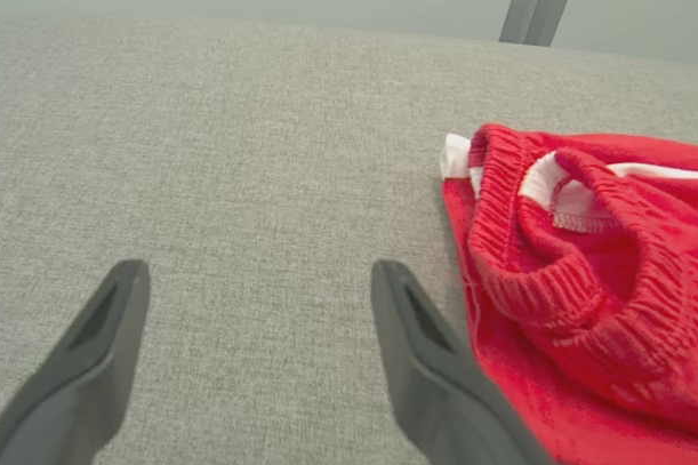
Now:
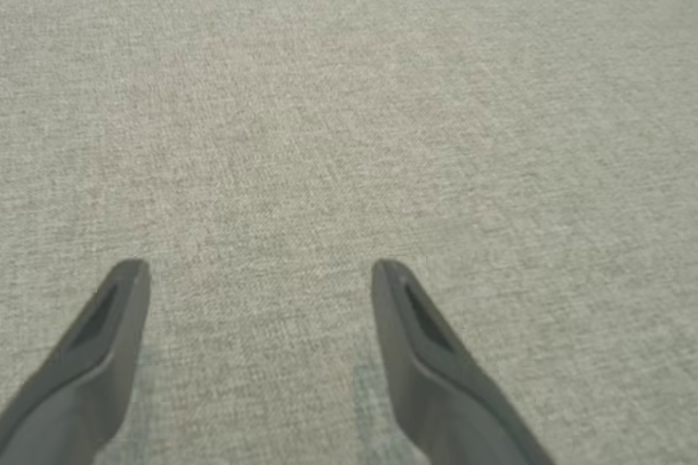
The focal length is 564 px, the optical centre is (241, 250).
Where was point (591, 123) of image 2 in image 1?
out of view
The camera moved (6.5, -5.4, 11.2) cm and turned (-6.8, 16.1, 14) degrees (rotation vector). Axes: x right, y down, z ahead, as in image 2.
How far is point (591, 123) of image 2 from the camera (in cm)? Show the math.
In image 1: out of view, so can't triangulate
Depth by eye ≈ 17.1 cm
